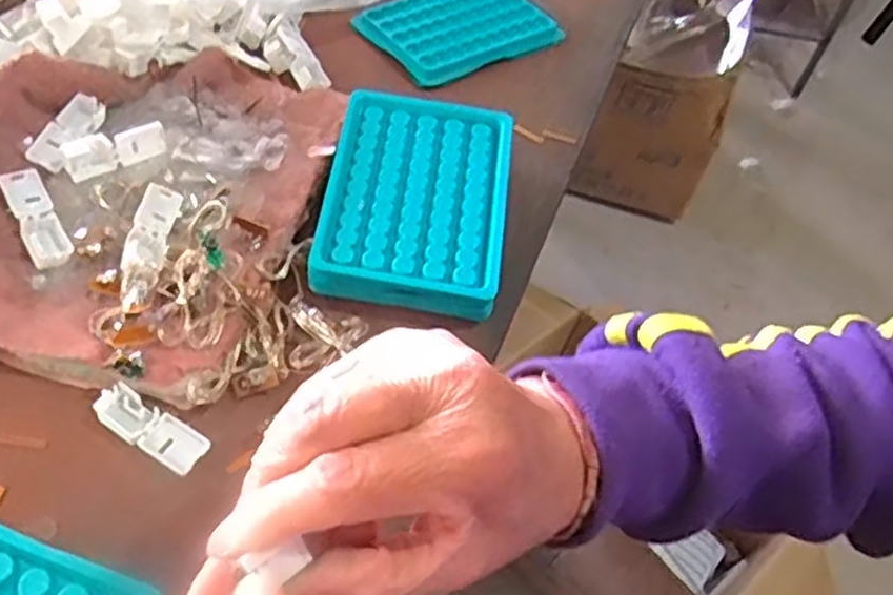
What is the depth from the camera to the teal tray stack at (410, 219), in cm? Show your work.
Opposite edges: (431, 100), (395, 307)
Real size across the line of sight ≈ 11.7 cm
Size in the image = √((431 − 395)² + (307 − 100)²) = 210 px
Focal length ≈ 790 px
Depth = focal length × real size ÷ size in the image = 790 × 11.7 ÷ 210 = 44.0 cm
